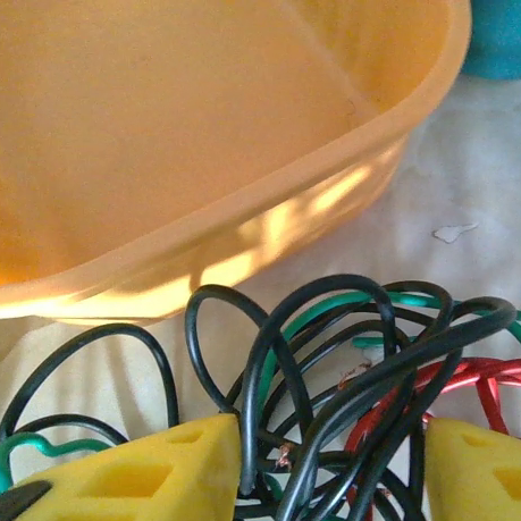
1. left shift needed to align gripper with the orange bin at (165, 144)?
yes
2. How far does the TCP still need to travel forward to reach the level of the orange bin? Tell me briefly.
The orange bin: 4.3 in.
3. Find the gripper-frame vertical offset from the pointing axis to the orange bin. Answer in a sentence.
The orange bin is 1.6 in up.
